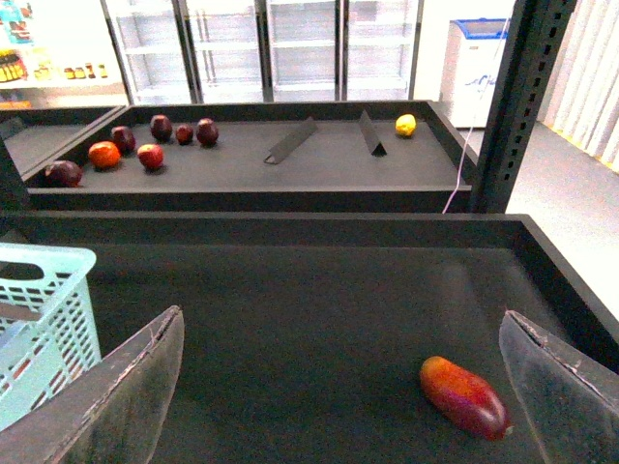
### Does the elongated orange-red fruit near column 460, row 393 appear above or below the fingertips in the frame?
below

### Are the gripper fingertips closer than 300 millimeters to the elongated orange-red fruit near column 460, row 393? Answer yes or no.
no

